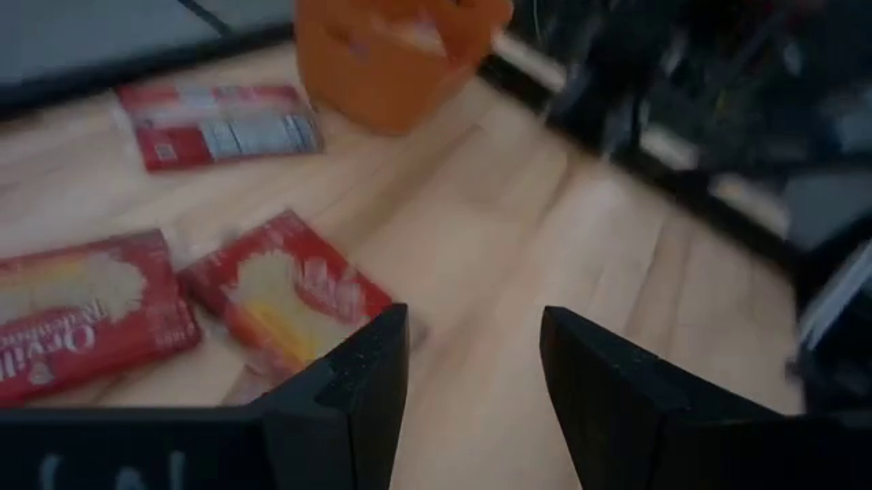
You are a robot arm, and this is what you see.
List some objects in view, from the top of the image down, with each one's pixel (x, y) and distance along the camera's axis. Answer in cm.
- orange plastic container: [384, 83], 44.8 cm
- red popcorn packet: [175, 128], 38.7 cm
- red popcorn packet: [279, 289], 33.4 cm
- red popcorn packet: [74, 316], 26.6 cm

